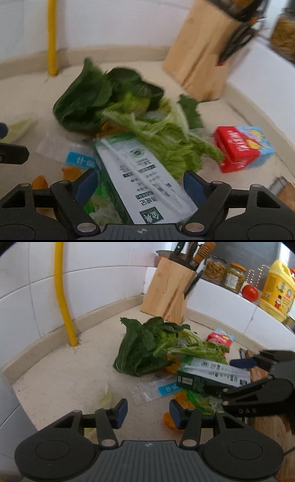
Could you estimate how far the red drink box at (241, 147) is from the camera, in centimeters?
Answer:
25.2
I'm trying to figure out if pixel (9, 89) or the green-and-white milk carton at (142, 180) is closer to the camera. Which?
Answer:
green-and-white milk carton at (142, 180)
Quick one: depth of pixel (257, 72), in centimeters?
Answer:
35.5
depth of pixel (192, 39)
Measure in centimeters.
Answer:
36.4
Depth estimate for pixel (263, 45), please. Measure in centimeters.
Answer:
32.8
